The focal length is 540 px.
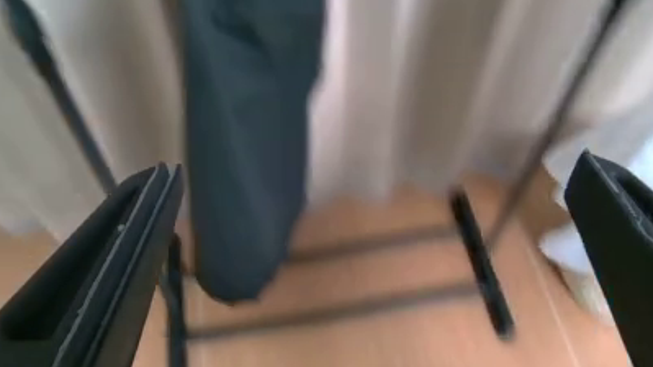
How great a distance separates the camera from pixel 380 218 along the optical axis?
4.656 ft

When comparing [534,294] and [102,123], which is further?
[534,294]

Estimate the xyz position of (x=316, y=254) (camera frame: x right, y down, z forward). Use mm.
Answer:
(-25, 178, 1358)

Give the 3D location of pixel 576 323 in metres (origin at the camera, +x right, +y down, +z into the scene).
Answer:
(0.595, 0.332, 1.258)

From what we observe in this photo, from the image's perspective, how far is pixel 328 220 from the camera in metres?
1.414

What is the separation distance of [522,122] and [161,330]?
1.001 metres

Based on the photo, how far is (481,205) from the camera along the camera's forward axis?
1444 millimetres

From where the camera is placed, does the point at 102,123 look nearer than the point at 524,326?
Yes

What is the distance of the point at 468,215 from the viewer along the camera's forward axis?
139.8 centimetres

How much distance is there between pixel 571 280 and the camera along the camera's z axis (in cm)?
125.7

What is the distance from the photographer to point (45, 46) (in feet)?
2.006

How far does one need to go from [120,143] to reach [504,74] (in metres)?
0.861

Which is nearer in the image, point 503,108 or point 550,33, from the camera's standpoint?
point 550,33

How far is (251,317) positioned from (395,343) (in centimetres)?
34.1

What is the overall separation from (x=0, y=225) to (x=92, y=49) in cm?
70.9

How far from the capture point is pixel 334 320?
1.259 m

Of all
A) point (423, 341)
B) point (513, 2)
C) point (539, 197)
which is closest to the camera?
point (513, 2)

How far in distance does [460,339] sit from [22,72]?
1.052 metres

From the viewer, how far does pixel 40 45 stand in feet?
1.987

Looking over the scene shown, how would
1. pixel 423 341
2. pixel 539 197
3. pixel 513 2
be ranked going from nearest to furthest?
pixel 513 2 → pixel 423 341 → pixel 539 197

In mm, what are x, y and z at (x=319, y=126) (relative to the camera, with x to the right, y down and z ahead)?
(-14, -124, 1178)

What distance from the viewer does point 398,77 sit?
1.068m

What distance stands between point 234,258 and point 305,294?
76.7 centimetres
